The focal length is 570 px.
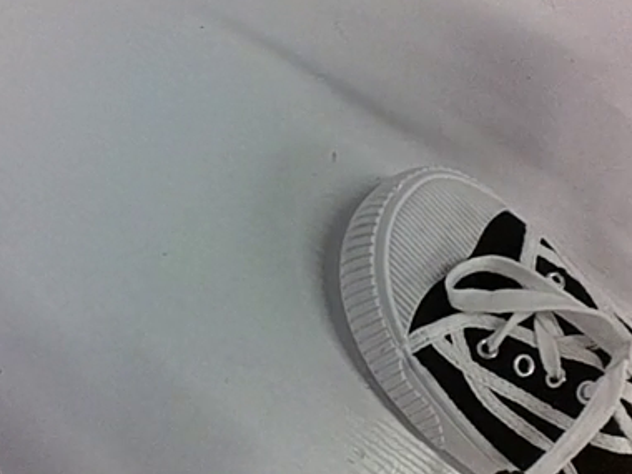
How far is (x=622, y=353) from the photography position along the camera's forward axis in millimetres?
183

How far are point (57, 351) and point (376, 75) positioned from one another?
0.714ft

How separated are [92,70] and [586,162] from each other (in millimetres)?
284

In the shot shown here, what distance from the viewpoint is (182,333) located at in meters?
0.243

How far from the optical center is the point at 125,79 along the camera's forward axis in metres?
0.288

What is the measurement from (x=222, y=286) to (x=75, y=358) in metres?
0.074

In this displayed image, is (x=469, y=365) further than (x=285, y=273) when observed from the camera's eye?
No

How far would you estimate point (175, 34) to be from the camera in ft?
0.991

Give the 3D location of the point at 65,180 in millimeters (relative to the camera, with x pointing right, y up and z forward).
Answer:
(-125, 28, 263)

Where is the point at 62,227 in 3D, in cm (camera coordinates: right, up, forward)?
(-12.2, 0.4, 25.4)

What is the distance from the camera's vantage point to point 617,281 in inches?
10.82

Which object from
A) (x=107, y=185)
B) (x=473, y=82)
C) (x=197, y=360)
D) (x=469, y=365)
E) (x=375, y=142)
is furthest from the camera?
(x=473, y=82)

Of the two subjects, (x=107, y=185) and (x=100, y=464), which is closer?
(x=100, y=464)

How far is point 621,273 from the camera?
27.7 centimetres

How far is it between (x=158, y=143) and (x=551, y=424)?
22.0 centimetres

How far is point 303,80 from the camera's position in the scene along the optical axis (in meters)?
0.298

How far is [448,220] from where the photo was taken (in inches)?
9.02

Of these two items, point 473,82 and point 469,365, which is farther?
point 473,82

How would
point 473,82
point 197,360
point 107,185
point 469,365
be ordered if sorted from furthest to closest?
1. point 473,82
2. point 107,185
3. point 197,360
4. point 469,365

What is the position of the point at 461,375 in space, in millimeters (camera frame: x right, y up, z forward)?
(56, -52, 207)

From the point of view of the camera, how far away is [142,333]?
0.241 meters

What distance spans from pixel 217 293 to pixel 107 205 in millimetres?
70

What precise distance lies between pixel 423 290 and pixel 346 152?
0.095m
